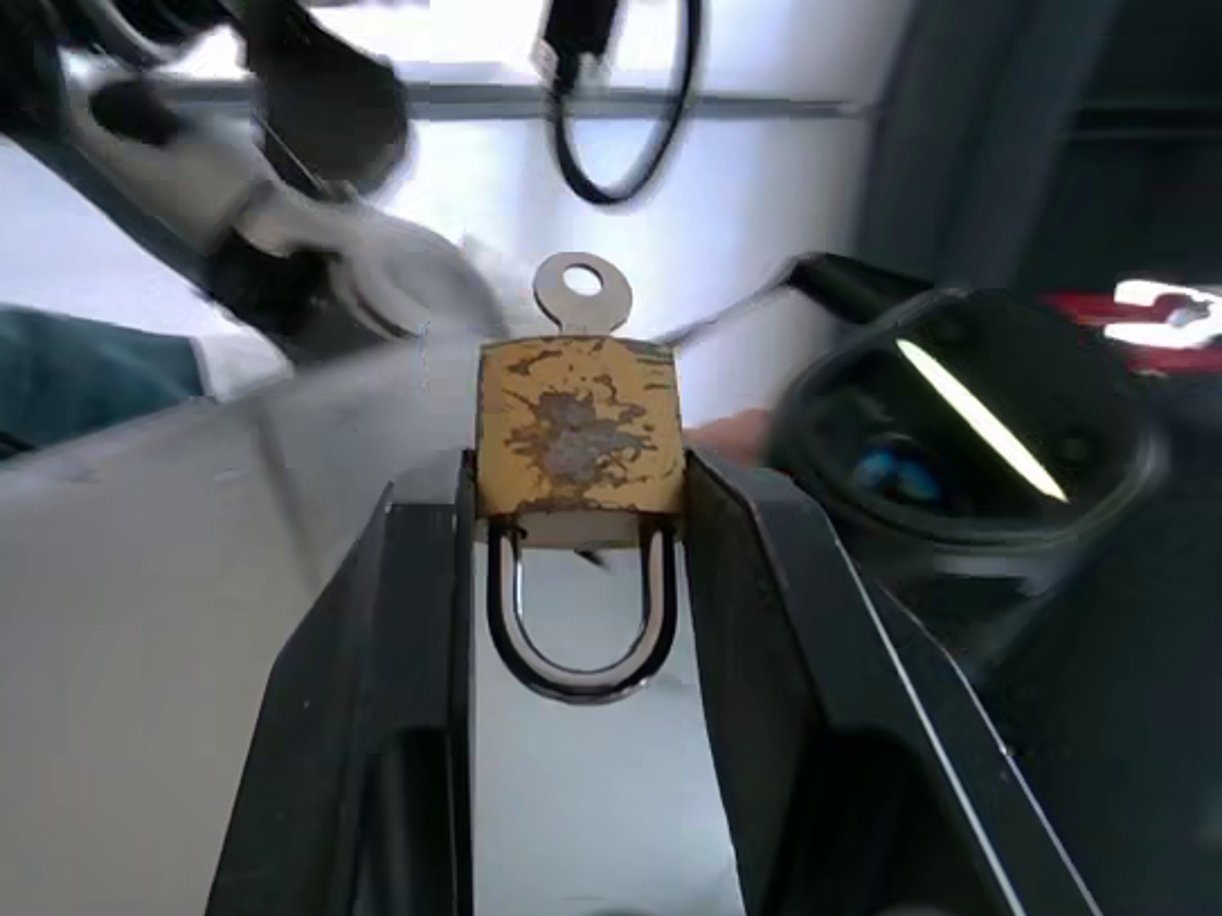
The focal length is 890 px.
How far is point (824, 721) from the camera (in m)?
0.062
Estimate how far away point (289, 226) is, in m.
0.353
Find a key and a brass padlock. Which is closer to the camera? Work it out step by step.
Key: pixel (581, 293), depth ≈ 12.1 cm
Brass padlock: pixel (577, 421), depth ≈ 9.9 cm
Compare the depths: 9.9 < 12.1
Closer to the camera: brass padlock
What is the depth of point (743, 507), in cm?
8.2
